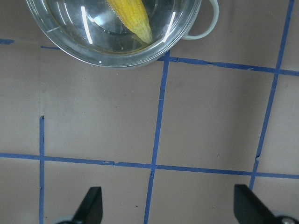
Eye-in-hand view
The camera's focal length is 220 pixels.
(1) What's the range from the camera to the surface at (71, 71)? In m, please. Round it. Format: JSON
Solution: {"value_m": 0.44}
(2) Depth reading at the surface at (252, 17)? In m, please. Round it. Format: JSON
Solution: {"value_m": 0.43}
(3) Which is closest to the camera between the lid @ (70, 32) and the surface at (163, 138)? Format: JSON
Solution: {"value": "lid @ (70, 32)"}
